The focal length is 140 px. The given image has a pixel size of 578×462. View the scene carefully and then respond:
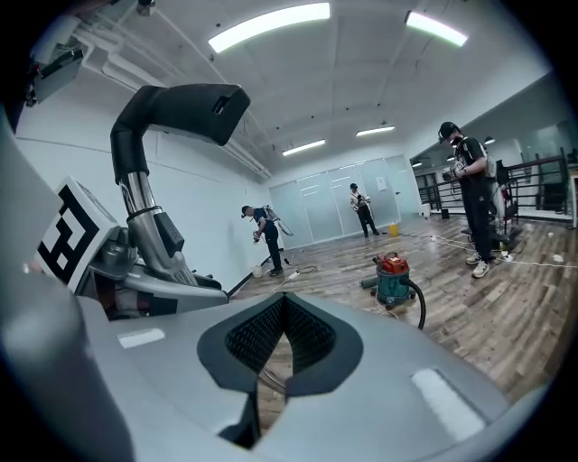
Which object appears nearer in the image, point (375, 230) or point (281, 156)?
point (375, 230)

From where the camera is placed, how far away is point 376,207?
4343mm

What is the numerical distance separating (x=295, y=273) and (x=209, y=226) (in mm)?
1721

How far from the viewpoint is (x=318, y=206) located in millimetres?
4727

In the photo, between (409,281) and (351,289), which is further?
(351,289)

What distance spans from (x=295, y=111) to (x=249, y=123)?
123.1 cm

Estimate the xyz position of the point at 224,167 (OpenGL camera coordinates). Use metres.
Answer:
(-1.489, 1.401, -2.914)

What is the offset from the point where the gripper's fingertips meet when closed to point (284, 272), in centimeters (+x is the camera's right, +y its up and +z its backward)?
(-5.7, -87.8, -265.4)

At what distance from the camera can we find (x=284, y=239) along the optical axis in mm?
5045

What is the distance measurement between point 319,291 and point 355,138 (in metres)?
5.199

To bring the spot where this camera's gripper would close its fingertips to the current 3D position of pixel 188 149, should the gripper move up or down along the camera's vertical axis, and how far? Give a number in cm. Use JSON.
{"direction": "up", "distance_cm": 139.5}

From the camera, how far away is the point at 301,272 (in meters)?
2.538

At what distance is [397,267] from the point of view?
0.972 m

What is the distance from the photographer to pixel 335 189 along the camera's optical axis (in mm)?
4564

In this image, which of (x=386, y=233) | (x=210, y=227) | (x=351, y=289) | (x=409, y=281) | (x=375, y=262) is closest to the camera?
(x=409, y=281)

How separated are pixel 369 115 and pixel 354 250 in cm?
428.5

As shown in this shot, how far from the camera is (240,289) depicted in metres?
2.369

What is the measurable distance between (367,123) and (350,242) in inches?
161.33

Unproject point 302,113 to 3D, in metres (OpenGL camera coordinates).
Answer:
(0.378, 3.054, -3.060)

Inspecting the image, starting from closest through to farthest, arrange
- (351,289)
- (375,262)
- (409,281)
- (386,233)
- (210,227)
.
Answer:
(409,281)
(375,262)
(351,289)
(210,227)
(386,233)

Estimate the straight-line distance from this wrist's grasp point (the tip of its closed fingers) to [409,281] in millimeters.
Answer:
1345

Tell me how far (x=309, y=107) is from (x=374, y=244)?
3816 mm

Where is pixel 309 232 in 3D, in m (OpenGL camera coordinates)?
(0.760, -0.189, -4.862)

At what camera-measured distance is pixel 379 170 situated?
4.210 m

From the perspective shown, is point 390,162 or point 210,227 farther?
point 390,162

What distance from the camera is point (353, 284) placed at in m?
1.600

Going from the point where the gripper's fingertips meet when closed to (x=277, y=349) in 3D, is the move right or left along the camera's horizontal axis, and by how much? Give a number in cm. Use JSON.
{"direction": "left", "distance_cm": 7.7}
